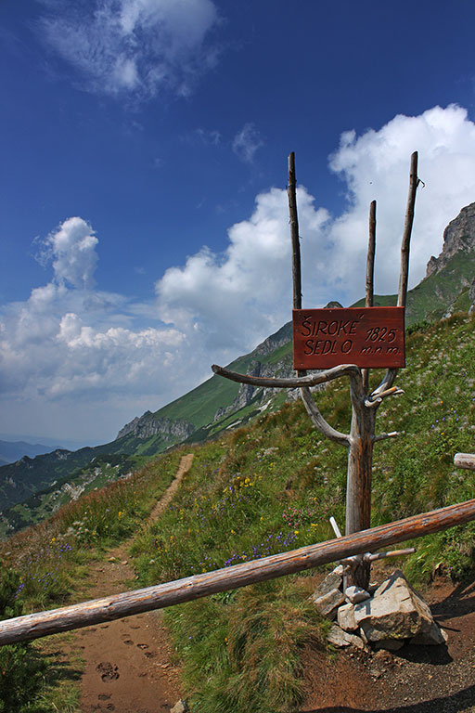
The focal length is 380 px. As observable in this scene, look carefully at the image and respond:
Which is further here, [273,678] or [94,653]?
[94,653]

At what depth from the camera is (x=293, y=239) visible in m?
5.51

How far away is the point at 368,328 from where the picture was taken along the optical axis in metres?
4.91

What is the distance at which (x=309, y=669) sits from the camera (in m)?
4.54

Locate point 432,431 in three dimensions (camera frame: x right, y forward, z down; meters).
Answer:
(4.42, 8.69, 1.69)

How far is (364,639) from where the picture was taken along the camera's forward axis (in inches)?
187

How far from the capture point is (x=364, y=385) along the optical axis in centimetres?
526

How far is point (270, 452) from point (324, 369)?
29.6ft

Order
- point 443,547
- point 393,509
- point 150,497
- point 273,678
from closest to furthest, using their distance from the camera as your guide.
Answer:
point 273,678 → point 443,547 → point 393,509 → point 150,497

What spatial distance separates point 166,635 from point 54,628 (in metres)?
3.50

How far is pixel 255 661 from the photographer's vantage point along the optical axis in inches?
188

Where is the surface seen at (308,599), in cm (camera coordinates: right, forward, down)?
(101, 546, 345)

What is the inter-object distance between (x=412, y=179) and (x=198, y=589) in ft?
19.8

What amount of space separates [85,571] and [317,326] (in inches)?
351

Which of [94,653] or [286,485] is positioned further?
[286,485]

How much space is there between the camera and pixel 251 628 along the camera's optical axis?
17.0ft

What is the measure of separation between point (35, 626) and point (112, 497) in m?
11.5

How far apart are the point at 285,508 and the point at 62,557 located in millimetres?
6125

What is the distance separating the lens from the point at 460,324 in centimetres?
1606

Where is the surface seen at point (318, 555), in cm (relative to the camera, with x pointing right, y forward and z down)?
(92, 436, 226)

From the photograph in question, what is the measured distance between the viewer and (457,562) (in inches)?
220

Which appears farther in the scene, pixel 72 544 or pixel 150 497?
pixel 150 497

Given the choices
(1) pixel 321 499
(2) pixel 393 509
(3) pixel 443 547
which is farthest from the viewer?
(1) pixel 321 499
